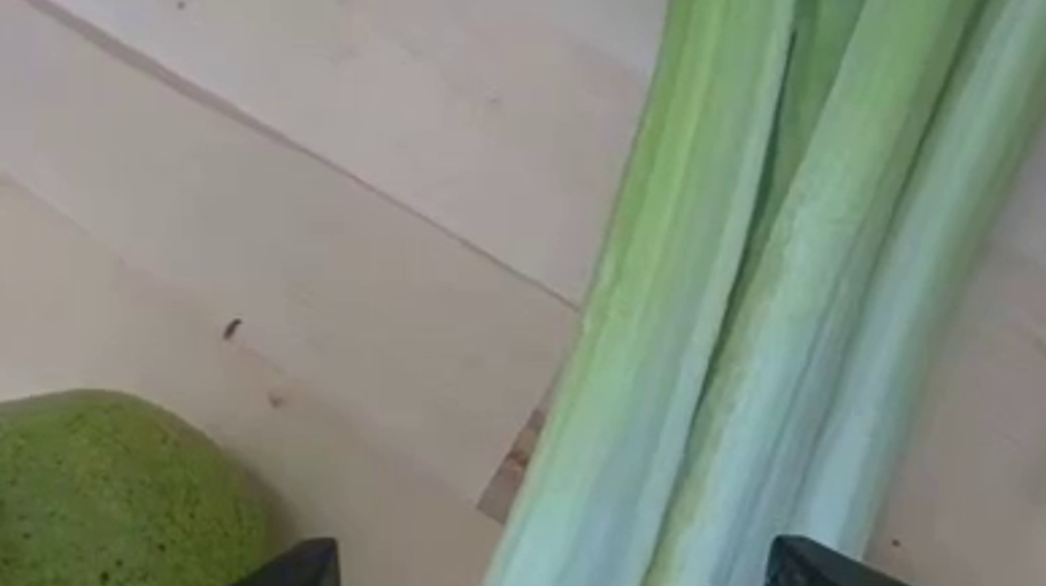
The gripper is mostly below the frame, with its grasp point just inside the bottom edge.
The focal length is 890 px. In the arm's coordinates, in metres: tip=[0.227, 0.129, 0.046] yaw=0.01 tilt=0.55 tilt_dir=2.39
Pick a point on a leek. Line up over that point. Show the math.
Leek: pixel (736, 449)
Where the gripper would land: (600, 550)
Error right in the image: about 0.018 m
Error up in the image: about 0.015 m
Image right, in the arm's axes = (cos(yaw), sin(yaw)) = (cos(0.01), sin(0.01)) = (1.000, 0.010)
Image up, in the arm's axes = (-sin(yaw), cos(yaw)) = (-0.010, 1.000)
Move = error right * image right + error up * image up = 0.018 * (1.000, 0.010) + 0.015 * (-0.010, 1.000) = (0.018, 0.015) m
Target = tip + move = (0.227, 0.129) + (0.018, 0.015) = (0.245, 0.144) m
Length of the move = sqrt(0.018^2 + 0.015^2) = 0.023 m
Lined up before the move (within 0.02 m)? 0.023 >= 0.02, so no
